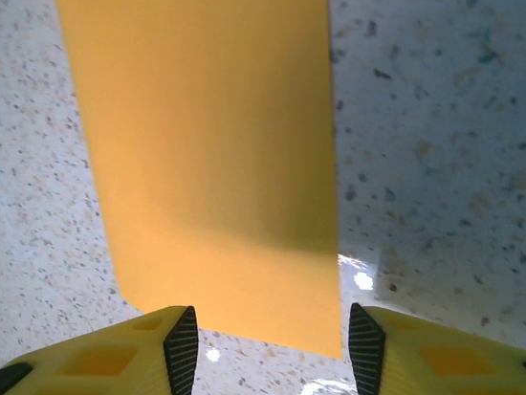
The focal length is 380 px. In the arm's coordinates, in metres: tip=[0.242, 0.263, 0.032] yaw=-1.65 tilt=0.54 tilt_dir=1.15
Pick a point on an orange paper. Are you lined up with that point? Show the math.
Orange paper: at (197, 50)
Where the gripper would land: (310, 282)
Offset right in the picture ≈ -0.034 m
Offset up in the picture ≈ 0.067 m
Picture right, in the arm's axes = (cos(yaw), sin(yaw)) = (cos(-1.65), sin(-1.65)) = (-0.079, -0.997)
Picture up, in the arm's axes = (-sin(yaw), cos(yaw)) = (0.997, -0.079)
Move = offset right × picture right + offset up × picture up = -0.034 × (-0.079, -0.997) + 0.067 × (0.997, -0.079) = (0.069, 0.029) m
Goal = tip + move = (0.242, 0.263) + (0.069, 0.029) = (0.311, 0.292) m
Distance to move = √(0.069² + 0.029²) = 0.075 m
Lined up (within 0.02 m)? 0.075 ≥ 0.02, so no
